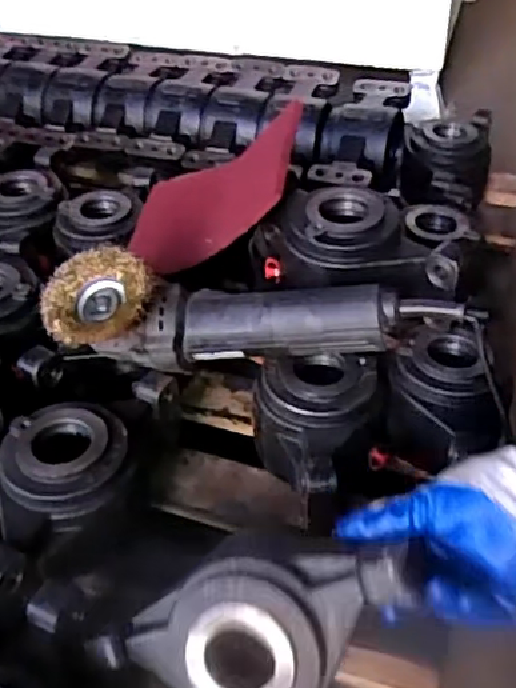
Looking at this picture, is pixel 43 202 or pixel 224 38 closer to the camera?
pixel 43 202

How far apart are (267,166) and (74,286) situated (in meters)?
0.22

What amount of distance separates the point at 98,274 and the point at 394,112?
0.55 m

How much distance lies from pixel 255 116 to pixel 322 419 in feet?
1.90

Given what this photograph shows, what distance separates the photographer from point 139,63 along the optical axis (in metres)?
1.20

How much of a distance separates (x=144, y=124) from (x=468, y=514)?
81.8 centimetres

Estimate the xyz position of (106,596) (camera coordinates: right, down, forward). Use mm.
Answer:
(-120, 199, 630)

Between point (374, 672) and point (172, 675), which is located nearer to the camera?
point (172, 675)

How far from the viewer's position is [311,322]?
654 millimetres

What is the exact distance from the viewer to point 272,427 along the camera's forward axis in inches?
26.88

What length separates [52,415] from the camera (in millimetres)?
638

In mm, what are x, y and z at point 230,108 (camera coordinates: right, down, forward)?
(-39, -332, 1094)

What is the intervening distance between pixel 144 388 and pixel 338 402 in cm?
16.6

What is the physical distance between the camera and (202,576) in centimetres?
51.4

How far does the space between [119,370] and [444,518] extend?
34.8 cm

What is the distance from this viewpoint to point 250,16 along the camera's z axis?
1.50 meters

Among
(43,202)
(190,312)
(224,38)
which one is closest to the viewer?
(190,312)

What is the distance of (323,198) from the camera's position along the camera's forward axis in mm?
718

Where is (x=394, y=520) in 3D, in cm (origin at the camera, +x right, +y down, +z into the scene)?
(9.0, 11.6, 52.2)

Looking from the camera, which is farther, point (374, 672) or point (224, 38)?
point (224, 38)

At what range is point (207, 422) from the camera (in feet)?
2.56

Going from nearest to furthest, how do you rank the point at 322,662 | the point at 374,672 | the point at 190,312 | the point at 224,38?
the point at 322,662, the point at 374,672, the point at 190,312, the point at 224,38

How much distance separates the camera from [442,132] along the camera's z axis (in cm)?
104.1
